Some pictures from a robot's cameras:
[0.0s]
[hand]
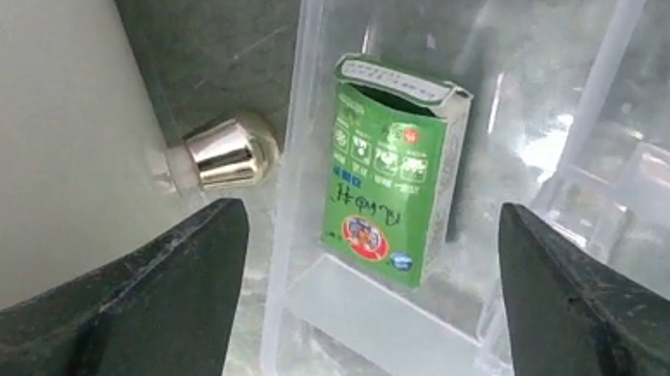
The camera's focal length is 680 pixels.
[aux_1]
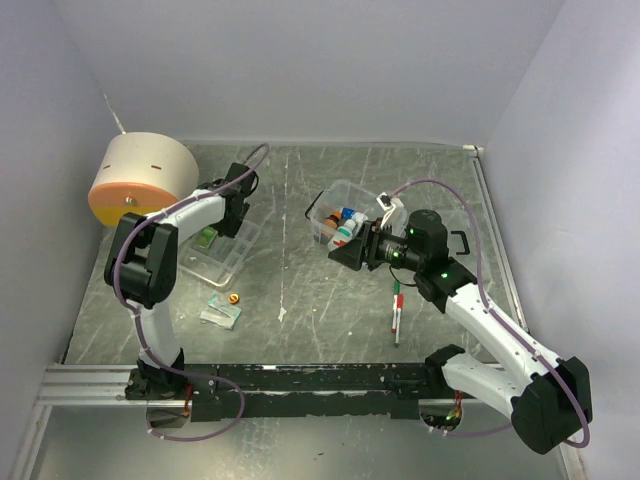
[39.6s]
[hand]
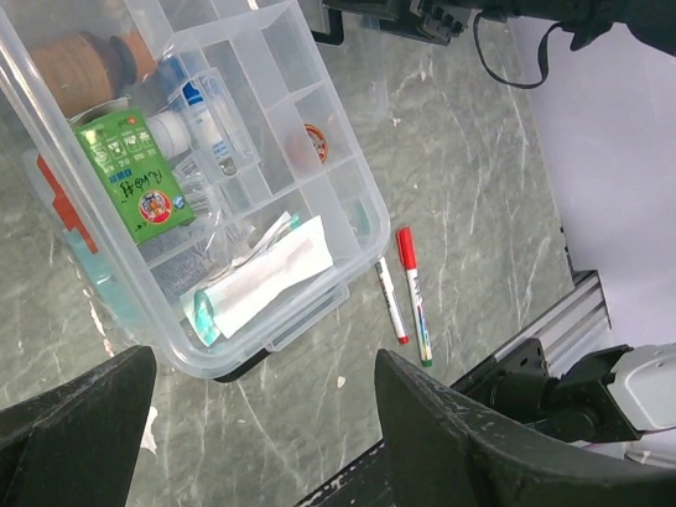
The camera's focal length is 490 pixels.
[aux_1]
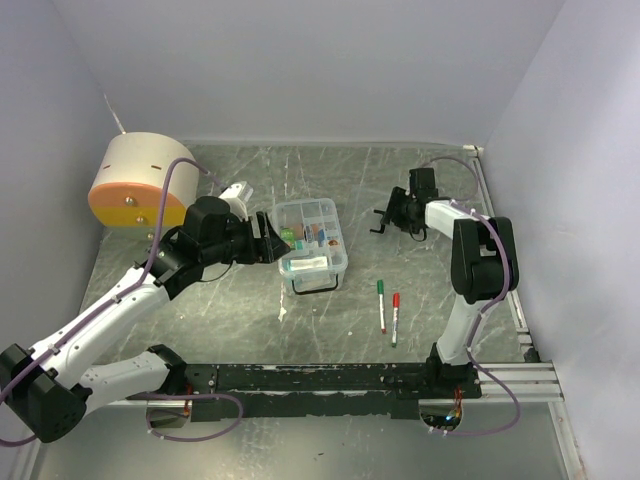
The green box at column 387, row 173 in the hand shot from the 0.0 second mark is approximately 35 mm in width.
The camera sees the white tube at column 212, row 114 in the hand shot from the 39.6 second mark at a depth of 241 mm.
